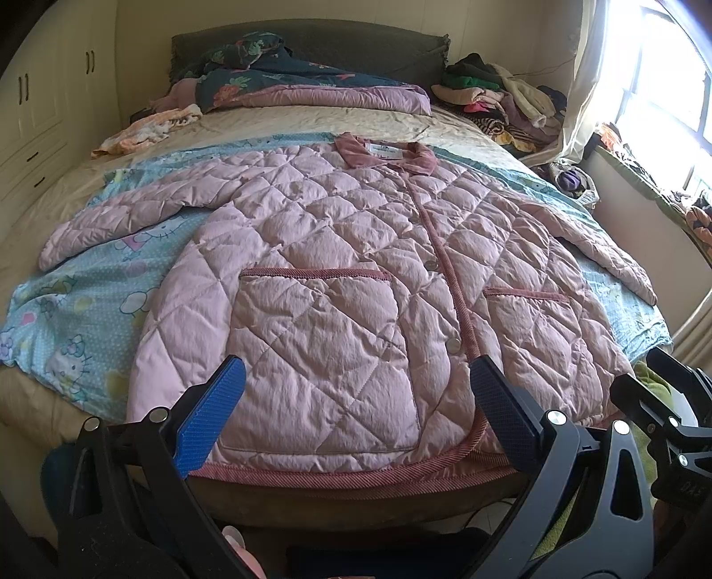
How far is point (x=240, y=158) from where the picture was taken? A rough figure will do. Reply in plain English. Answer: Depth: 46 cm.
How far is the pink quilted jacket at (x=338, y=267) from where the picture was taken? A rough figure will do. Reply in plain English. Answer: Depth: 27 cm.
How far is point (x=273, y=500) from where the picture was taken? A rough figure will do. Reply in plain English. Answer: Depth: 14 cm.
How far is the peach cloth at (x=147, y=129) from where the picture was taken? A rough figure will do. Reply in plain English. Answer: Depth: 71 cm.
How far is point (x=399, y=56) from where the picture was taken? A rough figure will do. Reply in plain English. Answer: Depth: 150 cm.
How far is point (x=138, y=399) from where the picture was taken? A rough figure will do. Reply in plain English. Answer: Depth: 15 cm.
Depth check: is point (x=139, y=292) in front of point (x=318, y=517) from the camera's point of view? Answer: no
Please determine how far apart point (x=399, y=56) and the pink quilted jacket at (x=338, y=267) are. A rough figure will do. Reply in plain English. Answer: Estimated: 211 cm.
